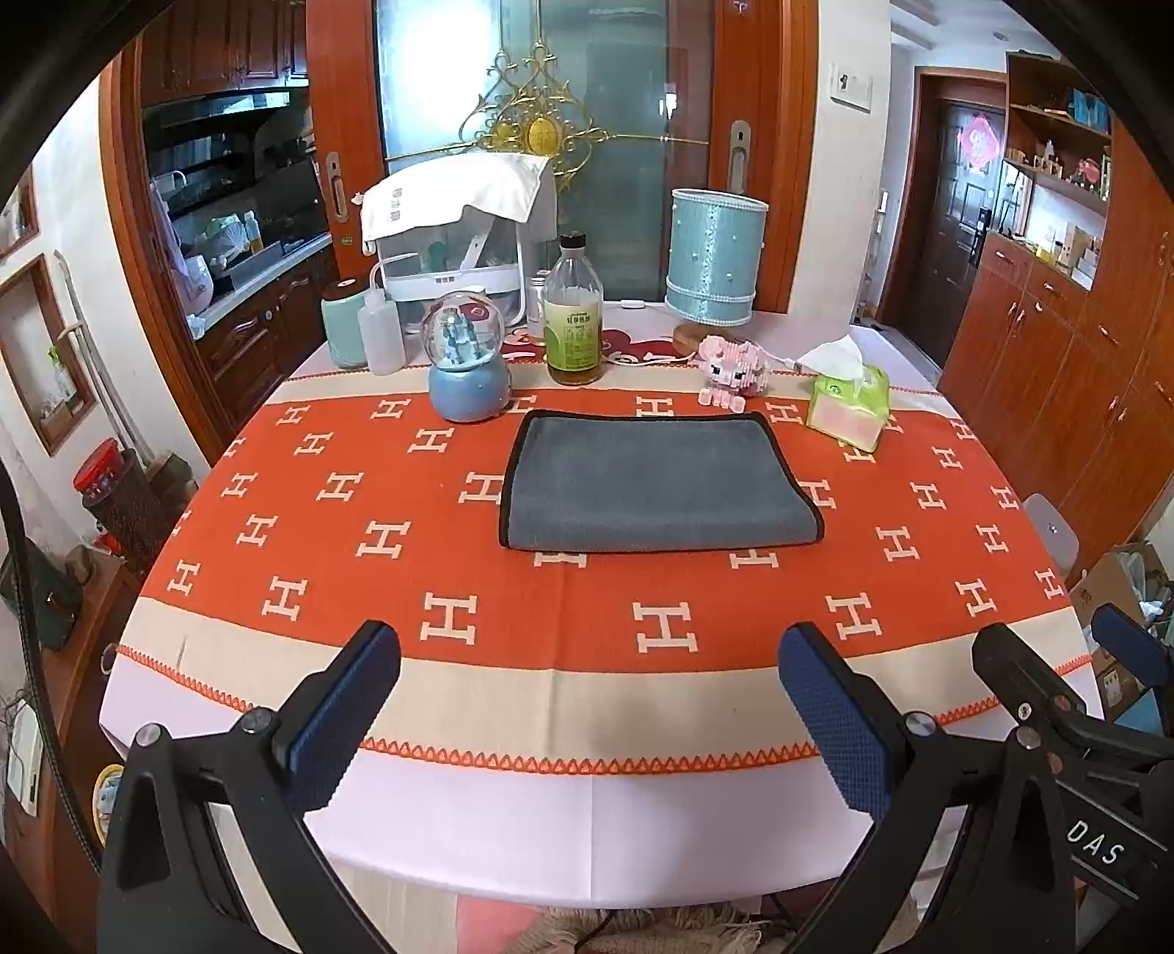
Operator: In the wrist camera image, does the tissue pack @ (850,412) need to be moved right or left to be at the green label @ (572,326)?
A. right
B. left
Robot: B
Operator: Which horizontal direction in the frame leads the tissue pack @ (850,412) to the blue snow globe @ (462,329)?
A. left
B. right
Robot: A
Operator: Quick check: is the green label @ (572,326) more than 0.05 meters wide?
A. No
B. Yes
Robot: B
